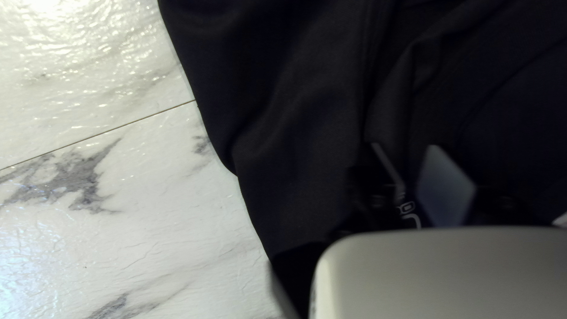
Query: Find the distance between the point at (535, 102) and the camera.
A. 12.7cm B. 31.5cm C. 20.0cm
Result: C
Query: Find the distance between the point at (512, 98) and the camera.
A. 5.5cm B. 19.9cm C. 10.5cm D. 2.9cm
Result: B
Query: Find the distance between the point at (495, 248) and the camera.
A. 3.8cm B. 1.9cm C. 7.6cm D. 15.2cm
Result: C
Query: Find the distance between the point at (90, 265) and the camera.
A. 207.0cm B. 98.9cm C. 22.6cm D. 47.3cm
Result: C
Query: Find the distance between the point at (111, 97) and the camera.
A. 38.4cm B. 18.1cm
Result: B
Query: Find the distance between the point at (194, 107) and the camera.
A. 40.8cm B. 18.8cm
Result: B
